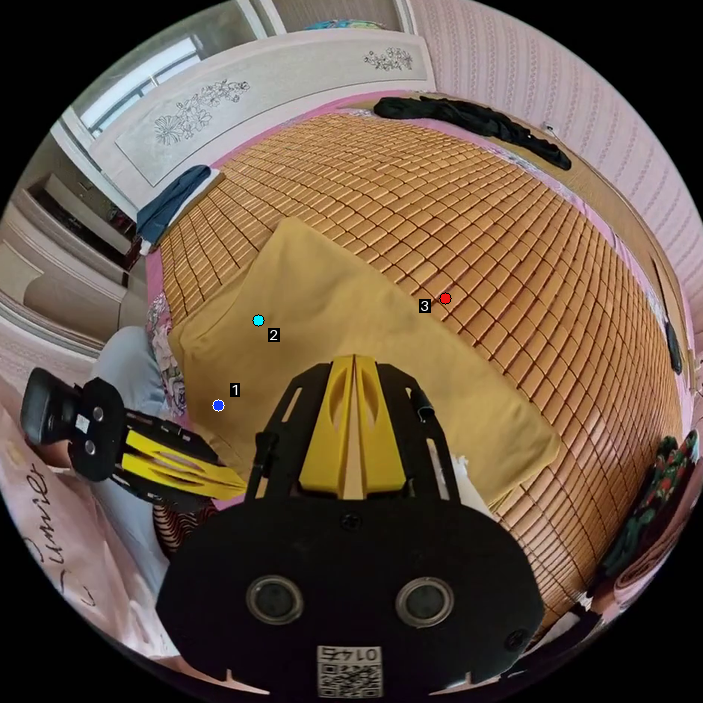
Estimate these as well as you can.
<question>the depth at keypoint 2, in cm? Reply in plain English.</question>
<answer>Looks like 23.7 cm.</answer>
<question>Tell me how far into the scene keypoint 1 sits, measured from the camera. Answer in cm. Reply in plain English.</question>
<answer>Keypoint 1 sits about 21.4 cm away.</answer>
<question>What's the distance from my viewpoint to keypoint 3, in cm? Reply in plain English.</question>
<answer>Keypoint 3 sits about 21.5 cm away.</answer>
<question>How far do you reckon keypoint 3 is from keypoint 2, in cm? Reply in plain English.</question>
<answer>Roughly 21.7 cm in a straight line.</answer>
